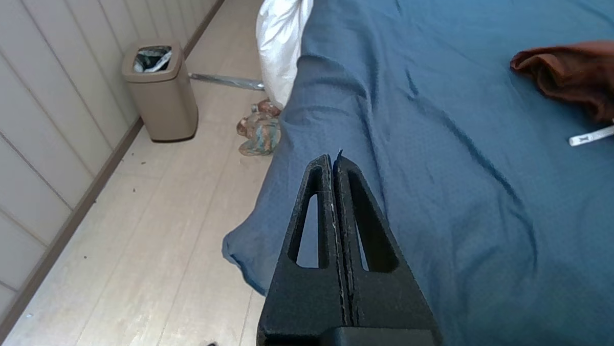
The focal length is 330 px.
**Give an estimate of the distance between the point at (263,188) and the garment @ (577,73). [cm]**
approximately 47.2 centimetres

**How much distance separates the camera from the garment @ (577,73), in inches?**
approximately 19.0 inches

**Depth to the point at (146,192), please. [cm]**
approximately 103.8 centimetres

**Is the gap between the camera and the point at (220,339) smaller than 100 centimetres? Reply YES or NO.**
YES

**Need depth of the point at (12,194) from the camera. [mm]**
approximately 774 millimetres

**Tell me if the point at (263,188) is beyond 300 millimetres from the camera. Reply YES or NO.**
YES

